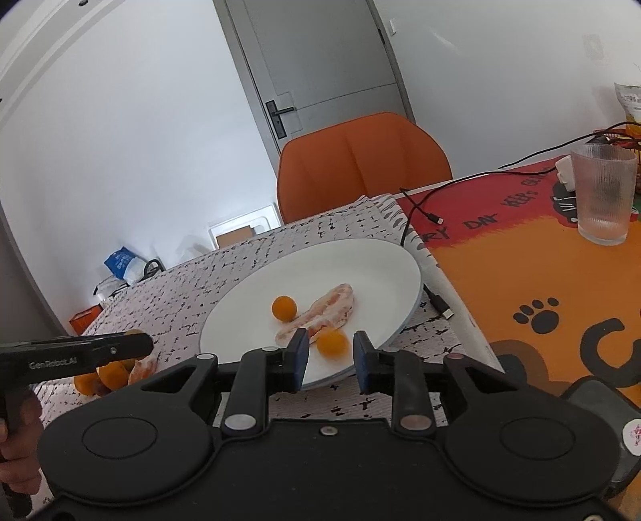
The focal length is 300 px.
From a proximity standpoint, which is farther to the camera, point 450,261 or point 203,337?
point 450,261

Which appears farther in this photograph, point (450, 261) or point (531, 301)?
point (450, 261)

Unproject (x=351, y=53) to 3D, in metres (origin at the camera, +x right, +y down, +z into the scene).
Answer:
(0.128, -1.207, 1.399)

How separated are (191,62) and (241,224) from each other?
3.586ft

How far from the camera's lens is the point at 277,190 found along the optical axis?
0.746 metres

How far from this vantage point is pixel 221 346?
9.83 inches

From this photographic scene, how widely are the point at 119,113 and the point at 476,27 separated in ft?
6.594

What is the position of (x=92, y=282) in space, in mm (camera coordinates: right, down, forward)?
(-1970, 143, 1904)

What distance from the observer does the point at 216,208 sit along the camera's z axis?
1763 millimetres

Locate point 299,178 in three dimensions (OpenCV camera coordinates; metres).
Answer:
(-0.080, -0.225, 0.759)

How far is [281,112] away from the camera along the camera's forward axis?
1.533 metres

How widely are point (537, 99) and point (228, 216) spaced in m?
1.711

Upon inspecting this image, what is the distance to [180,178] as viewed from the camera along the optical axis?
1.662 meters

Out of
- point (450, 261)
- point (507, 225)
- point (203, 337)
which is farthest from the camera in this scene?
point (507, 225)

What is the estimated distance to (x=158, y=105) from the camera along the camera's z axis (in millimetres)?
1435

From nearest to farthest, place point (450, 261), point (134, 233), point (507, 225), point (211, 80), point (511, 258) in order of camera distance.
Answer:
point (511, 258), point (450, 261), point (507, 225), point (211, 80), point (134, 233)

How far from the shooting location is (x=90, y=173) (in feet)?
5.091

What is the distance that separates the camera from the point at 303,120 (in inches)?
61.57

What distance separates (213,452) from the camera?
0.046 metres

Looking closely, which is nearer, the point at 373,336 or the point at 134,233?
the point at 373,336

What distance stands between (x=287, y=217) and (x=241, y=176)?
43.95 inches

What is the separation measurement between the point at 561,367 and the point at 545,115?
73.7 cm

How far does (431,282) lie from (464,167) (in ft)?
3.776
